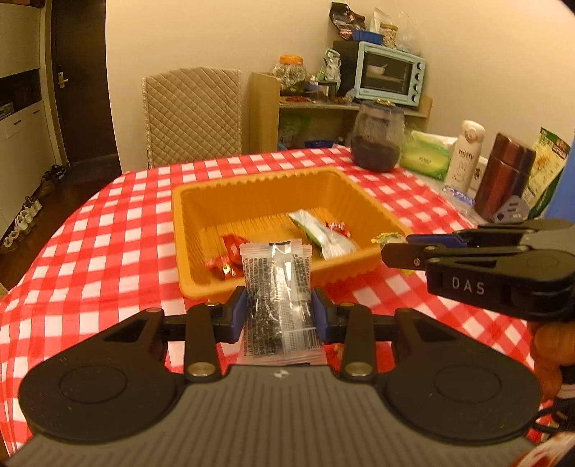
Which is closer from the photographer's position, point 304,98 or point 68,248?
point 68,248

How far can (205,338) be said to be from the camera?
75 millimetres

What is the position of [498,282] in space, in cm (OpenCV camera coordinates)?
(9.3, 2.4, 8.4)

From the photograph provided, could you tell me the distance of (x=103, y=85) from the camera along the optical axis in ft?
6.59

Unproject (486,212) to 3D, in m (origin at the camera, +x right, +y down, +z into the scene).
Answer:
(0.466, -0.033, 0.473)

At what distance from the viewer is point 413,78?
3.741 ft

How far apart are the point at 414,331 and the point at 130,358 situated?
0.09m

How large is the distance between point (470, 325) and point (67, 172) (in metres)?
3.30

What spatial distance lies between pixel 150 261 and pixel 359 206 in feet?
1.00

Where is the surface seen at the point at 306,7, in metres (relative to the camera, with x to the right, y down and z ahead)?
(0.137, -1.153, 1.053)

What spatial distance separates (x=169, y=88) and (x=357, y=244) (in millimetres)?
981

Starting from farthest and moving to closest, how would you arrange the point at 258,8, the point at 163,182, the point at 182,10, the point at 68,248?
the point at 258,8 → the point at 182,10 → the point at 163,182 → the point at 68,248

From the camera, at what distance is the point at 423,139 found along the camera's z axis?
2.011 feet

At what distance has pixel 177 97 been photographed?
0.96 meters

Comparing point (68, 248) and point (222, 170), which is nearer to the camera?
point (68, 248)

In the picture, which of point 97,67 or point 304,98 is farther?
point 97,67

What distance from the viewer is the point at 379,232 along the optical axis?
1.140ft

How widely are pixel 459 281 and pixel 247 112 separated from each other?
1.38 m

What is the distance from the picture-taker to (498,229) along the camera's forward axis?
146mm

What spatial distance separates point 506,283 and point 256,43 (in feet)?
4.62

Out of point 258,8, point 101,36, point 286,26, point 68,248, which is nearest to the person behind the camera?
point 68,248

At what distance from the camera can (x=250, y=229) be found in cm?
39.9

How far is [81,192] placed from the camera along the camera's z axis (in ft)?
6.26
